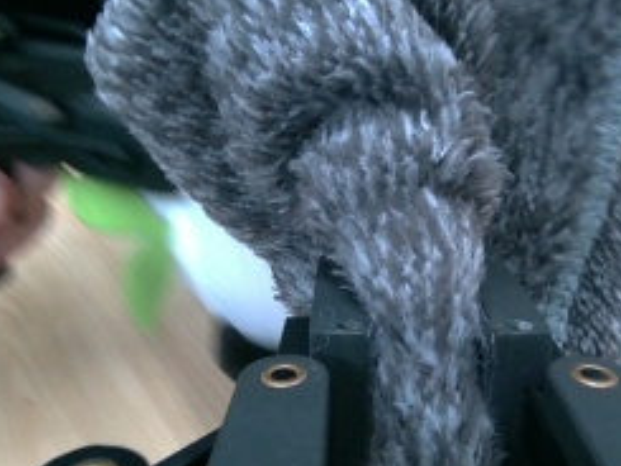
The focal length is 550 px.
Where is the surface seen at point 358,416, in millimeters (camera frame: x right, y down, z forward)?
(7, 25, 75)

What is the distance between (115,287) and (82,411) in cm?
7.9

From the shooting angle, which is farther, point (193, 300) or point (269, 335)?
point (193, 300)

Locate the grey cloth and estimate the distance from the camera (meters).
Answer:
[422, 181], 0.079 meters

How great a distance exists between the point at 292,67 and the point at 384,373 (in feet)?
0.149

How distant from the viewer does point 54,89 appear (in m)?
0.224

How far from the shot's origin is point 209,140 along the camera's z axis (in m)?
0.095

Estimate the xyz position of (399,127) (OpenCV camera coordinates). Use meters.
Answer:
(0.013, -0.015, 0.080)

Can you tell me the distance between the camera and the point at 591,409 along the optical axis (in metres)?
0.061

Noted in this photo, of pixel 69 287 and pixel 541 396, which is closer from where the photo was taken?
pixel 541 396

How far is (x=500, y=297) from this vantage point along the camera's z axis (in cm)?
7.9

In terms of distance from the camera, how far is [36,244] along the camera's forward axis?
39.2cm

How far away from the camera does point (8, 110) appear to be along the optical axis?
17.7 centimetres

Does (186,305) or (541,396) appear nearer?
(541,396)

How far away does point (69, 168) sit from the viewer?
18.6 cm

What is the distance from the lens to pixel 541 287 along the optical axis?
0.353 ft

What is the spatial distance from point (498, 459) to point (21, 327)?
33.5 cm
